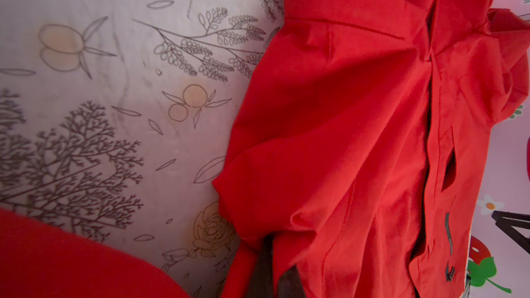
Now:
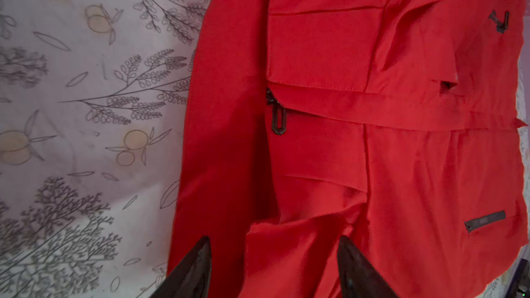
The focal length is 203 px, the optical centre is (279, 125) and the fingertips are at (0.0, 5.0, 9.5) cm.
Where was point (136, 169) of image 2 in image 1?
[185, 129]
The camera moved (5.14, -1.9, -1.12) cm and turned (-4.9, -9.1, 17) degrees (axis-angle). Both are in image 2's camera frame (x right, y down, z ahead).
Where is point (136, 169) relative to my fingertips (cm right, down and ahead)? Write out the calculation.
Same point in image 1: (185, 129)
Lens distortion: small
Corrected for the turn = (185, 129) rotated by (4.9, 9.1, -17) degrees = (224, 133)
Disparity in x = 224 - 136 = 88 px
Pixels from centre = 224 - 279 = -55 px
Depth = (focal length * move right - pixels from centre * move ahead) / disparity = (203 * 5.14 - (-55) * (-1.12)) / 88 = (1043.42 - 61.6) / 88 = 981.82 / 88 = 11.2 cm
Right of the camera = (x - centre x) * depth / focal length = (136 - 279) * 11.2 / 203 = -7.9 cm
Down from the camera = (y - centre y) * depth / focal length = (169 - 125) * 11.2 / 203 = 2.4 cm
From the fingertips = (right, down, depth) - fingertips = (-7.9, 2.4, 11.2) - (0.0, 5.0, 9.5) = (-7.9, -2.6, 1.7) cm
If I closed now, would that point be between the fingertips? no
